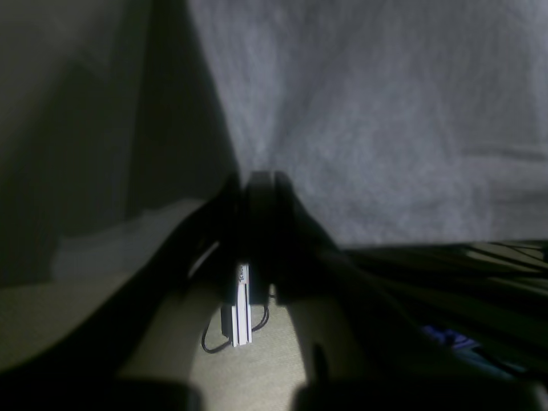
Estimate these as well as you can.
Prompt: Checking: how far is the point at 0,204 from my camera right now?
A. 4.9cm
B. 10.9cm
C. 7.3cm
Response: B.

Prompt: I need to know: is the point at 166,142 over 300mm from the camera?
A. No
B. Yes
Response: A.

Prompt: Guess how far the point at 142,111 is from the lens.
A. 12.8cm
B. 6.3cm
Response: A.

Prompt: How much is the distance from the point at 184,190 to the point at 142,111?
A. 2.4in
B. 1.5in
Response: B.

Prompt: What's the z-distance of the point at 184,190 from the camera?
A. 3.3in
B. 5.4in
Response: B.

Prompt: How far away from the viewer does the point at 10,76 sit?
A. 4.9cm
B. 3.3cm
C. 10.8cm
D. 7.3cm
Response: C.

